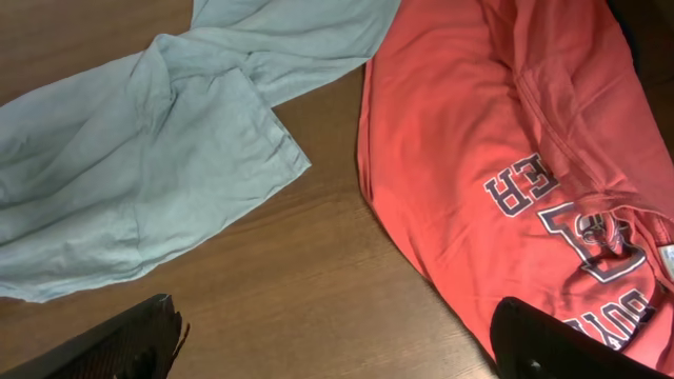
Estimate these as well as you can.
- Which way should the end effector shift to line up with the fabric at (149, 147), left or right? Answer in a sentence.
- To bring the tool in line with the fabric at (149, 147), nudge it left.
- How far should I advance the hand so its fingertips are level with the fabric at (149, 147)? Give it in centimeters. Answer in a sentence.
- Along the gripper's pointing direction, the fabric at (149, 147) lies ahead of the fingertips by 33.0 centimeters.
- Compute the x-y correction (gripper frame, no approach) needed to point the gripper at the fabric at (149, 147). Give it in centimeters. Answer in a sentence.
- The gripper should go 23.1 centimeters to the left and 5.8 centimeters down.
